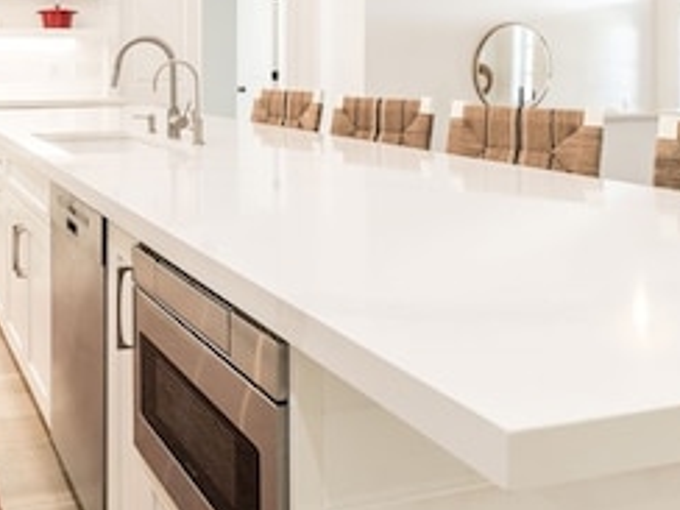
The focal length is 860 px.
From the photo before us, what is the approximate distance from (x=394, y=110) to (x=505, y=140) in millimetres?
815

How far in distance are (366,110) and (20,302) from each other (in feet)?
5.96

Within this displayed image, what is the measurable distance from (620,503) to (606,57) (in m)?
7.54

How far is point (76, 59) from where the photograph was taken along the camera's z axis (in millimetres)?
6470

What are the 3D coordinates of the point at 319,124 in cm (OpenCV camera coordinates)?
(-11, -62, 406)

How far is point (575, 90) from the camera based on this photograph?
26.1ft

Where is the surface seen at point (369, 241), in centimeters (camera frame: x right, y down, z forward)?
(3, -2, 124)

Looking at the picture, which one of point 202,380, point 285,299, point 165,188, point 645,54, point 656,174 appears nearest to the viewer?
point 285,299

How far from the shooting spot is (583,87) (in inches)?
315

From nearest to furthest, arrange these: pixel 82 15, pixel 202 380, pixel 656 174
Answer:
pixel 202 380 < pixel 656 174 < pixel 82 15

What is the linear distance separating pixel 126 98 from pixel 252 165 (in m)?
5.10

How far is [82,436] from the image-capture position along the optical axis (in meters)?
1.92

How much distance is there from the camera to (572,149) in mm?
2658

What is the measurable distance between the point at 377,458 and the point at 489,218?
60 centimetres

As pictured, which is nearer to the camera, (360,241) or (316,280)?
(316,280)

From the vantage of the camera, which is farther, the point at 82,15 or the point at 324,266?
the point at 82,15

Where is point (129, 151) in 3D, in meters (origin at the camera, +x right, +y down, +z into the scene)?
(-0.62, -0.30, 2.48)

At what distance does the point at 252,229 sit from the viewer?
4.18 ft

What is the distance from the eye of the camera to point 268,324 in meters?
0.95

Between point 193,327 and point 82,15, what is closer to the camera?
point 193,327

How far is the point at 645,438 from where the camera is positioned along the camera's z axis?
697 millimetres

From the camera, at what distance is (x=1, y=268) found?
3.08 m

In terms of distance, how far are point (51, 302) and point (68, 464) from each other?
398mm
